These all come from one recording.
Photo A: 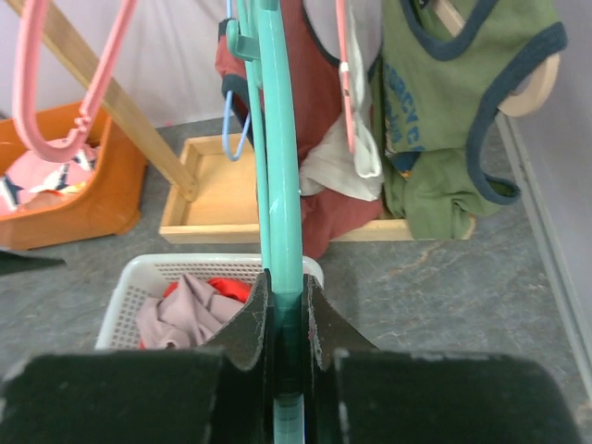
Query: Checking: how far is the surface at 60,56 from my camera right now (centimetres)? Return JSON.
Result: {"value_cm": 46.3}
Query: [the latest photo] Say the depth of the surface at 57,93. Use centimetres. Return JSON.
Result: {"value_cm": 86.1}
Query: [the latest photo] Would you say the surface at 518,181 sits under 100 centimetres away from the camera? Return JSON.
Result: {"value": true}
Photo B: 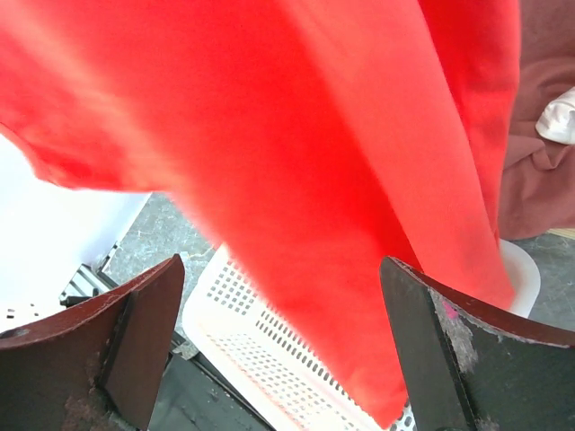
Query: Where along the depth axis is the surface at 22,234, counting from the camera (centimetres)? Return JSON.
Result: {"value_cm": 72.8}
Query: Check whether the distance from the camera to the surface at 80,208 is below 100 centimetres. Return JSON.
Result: {"value": true}
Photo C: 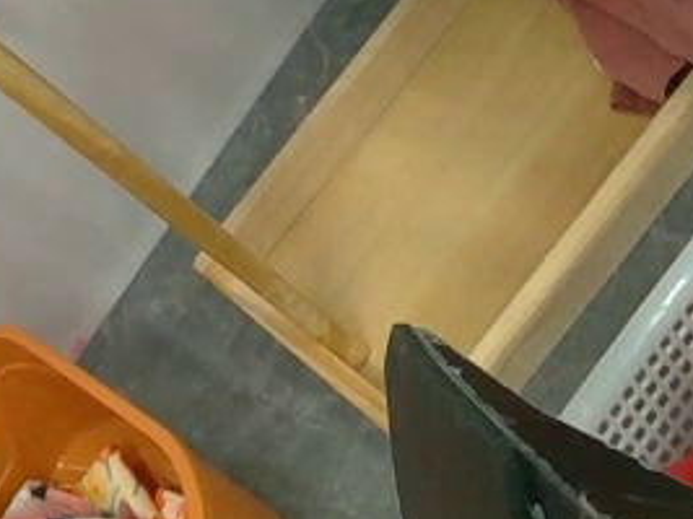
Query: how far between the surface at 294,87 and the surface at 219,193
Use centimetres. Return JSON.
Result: {"value_cm": 10.9}
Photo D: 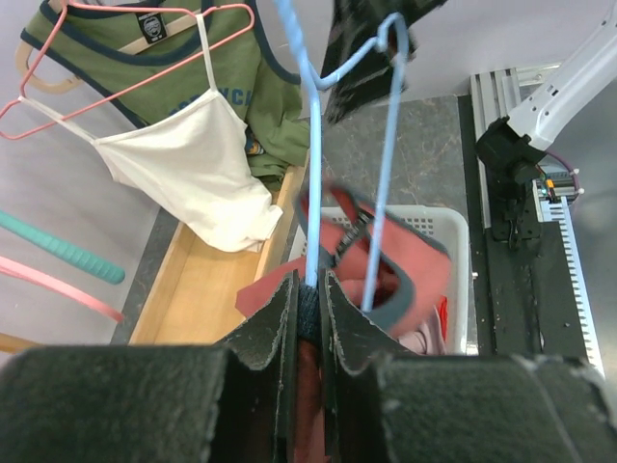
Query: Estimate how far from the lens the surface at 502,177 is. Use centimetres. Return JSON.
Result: {"value_cm": 56.3}
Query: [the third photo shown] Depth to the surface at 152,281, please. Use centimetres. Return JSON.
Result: {"value_cm": 82.9}
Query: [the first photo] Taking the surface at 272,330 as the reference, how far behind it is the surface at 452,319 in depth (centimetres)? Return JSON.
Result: {"value_cm": 48.0}
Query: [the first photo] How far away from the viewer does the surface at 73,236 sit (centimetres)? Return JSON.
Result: {"value_cm": 76.3}
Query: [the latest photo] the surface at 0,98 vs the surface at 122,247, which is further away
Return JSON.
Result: {"value": "surface at 122,247"}
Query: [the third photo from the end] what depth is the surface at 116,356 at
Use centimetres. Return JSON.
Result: {"value_cm": 9.0}
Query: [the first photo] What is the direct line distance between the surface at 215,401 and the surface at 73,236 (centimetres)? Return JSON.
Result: {"value_cm": 86.2}
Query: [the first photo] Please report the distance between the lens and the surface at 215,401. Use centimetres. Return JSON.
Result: {"value_cm": 3.5}
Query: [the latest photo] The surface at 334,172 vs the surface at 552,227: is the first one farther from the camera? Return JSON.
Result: {"value": true}
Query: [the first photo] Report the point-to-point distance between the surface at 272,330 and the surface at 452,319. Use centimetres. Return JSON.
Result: {"value_cm": 55.8}
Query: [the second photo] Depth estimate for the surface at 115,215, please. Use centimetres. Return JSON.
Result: {"value_cm": 86.5}
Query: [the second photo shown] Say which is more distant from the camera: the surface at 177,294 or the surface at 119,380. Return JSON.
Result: {"value": "surface at 177,294"}
